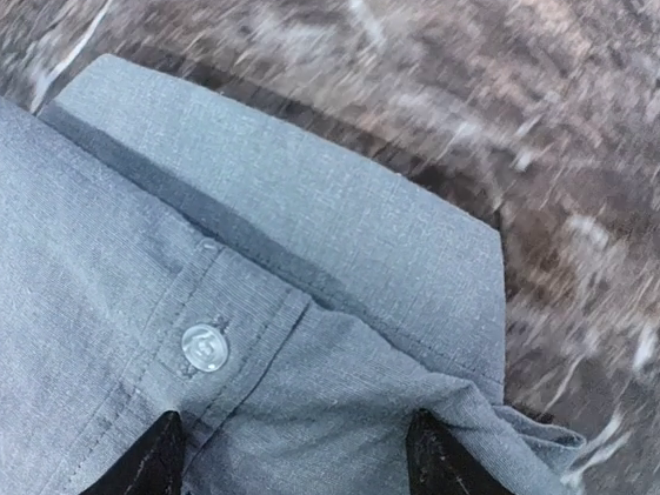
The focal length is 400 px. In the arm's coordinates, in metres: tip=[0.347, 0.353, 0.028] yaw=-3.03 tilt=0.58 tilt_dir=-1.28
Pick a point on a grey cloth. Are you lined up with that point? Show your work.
Grey cloth: pixel (188, 209)
Going straight down, the gripper lands at: (295, 432)
Gap right in the picture ≈ -0.030 m
Gap up in the picture ≈ 0.059 m
Picture right, in the arm's axes = (cos(yaw), sin(yaw)) = (cos(-3.03), sin(-3.03)) = (-0.994, -0.111)
Picture up, in the arm's axes = (-sin(yaw), cos(yaw)) = (0.111, -0.994)
Move = gap right * picture right + gap up * picture up = -0.030 * (-0.994, -0.111) + 0.059 * (0.111, -0.994) = (0.036, -0.055) m
Goal = tip + move = (0.347, 0.353) + (0.036, -0.055) = (0.383, 0.298) m
Length of the move = sqrt(0.036^2 + (-0.055)^2) = 0.066 m
Lined up (within 0.02 m)? 0.066 >= 0.02, so no
